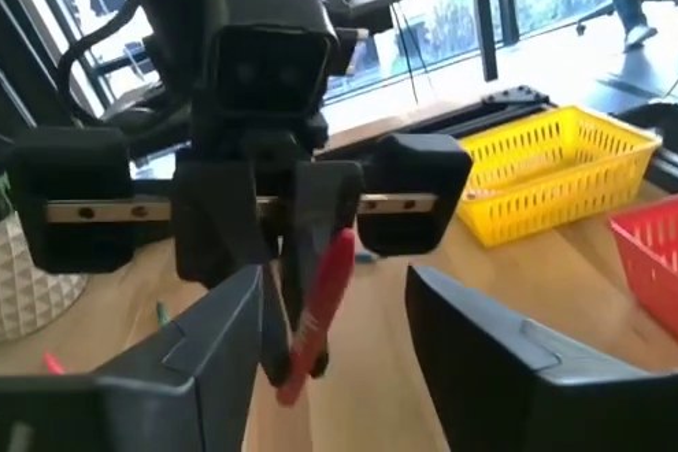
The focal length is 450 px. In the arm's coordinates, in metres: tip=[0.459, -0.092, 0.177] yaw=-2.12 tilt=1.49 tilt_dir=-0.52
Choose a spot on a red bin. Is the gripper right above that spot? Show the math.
Red bin: pixel (670, 233)
Spot straight below the gripper: below the image
Gap right in the image ~ 0.194 m
Gap up in the image ~ 0.155 m
Image right, in the arm's axes = (cos(yaw), sin(yaw)) = (cos(-2.12), sin(-2.12)) = (-0.522, -0.853)
Image up, in the arm's axes = (-sin(yaw), cos(yaw)) = (0.853, -0.522)
Move = gap right * image right + gap up * image up = 0.194 * (-0.522, -0.853) + 0.155 * (0.853, -0.522) = (0.031, -0.246) m
Target = tip + move = (0.459, -0.092) + (0.031, -0.246) = (0.490, -0.338) m
Length of the move = sqrt(0.031**2 + (-0.246)**2) = 0.248 m
Lined up (within 0.02 m)? 0.248 >= 0.02, so no
